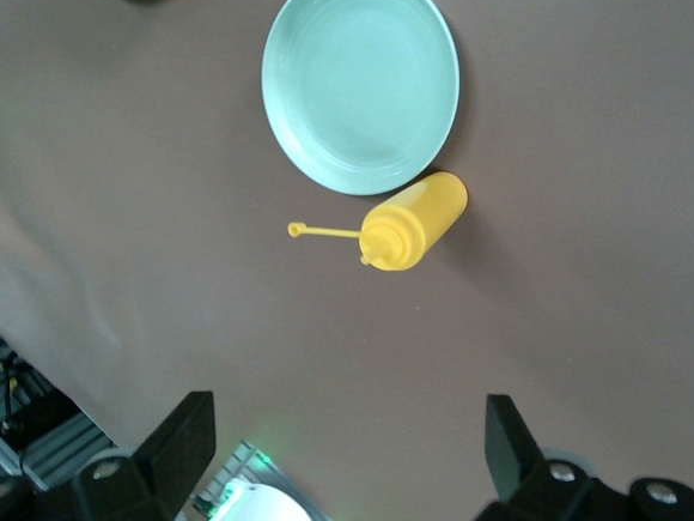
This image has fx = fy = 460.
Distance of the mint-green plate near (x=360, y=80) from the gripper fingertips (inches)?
Roughly 13 in.
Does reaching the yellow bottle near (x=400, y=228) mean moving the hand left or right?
Easy: right.
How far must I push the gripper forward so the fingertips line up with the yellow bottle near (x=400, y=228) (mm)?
Around 147 mm to go.
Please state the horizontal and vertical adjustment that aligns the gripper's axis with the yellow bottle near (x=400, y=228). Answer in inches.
The gripper should go 1 in right and 2 in up.
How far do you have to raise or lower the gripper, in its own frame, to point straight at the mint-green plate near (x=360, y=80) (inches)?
Move the gripper 7 in up.
